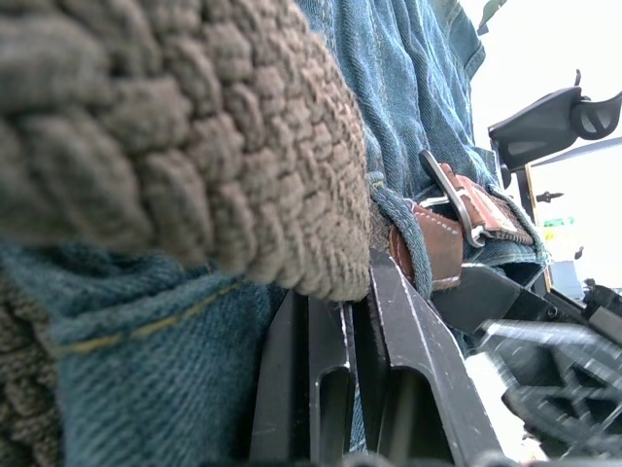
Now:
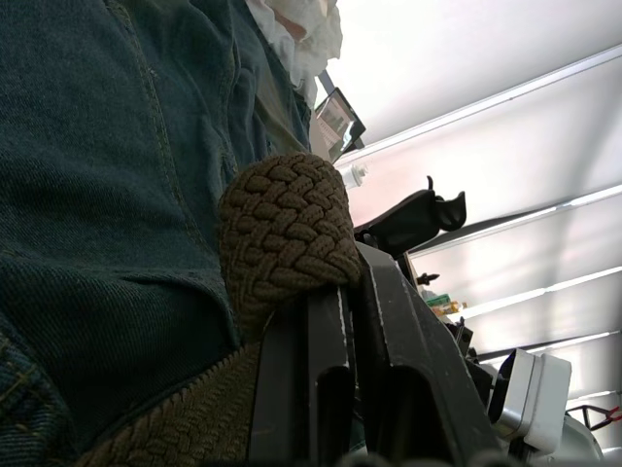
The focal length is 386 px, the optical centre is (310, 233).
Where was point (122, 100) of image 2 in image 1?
out of view
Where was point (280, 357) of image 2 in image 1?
on the gripper
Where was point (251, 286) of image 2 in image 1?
on the gripper
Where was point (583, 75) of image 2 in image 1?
out of view
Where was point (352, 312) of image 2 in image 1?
on the gripper
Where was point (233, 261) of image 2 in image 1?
on the gripper
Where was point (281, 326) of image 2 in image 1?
on the gripper
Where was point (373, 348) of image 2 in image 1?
on the gripper
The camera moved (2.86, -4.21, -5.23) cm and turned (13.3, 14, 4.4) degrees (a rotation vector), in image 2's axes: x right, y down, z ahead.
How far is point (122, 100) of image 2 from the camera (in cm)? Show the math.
Same point in image 1: out of view, so can't triangulate
Depth ≈ 18.5 cm
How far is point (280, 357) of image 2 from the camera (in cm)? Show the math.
Same point in image 1: it moves with the camera, so can't triangulate
Depth ≈ 6.5 cm
